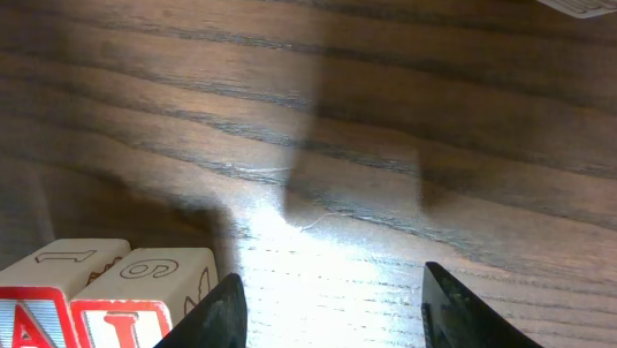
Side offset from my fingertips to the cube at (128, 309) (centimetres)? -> Roughly 5.2 centimetres to the left.
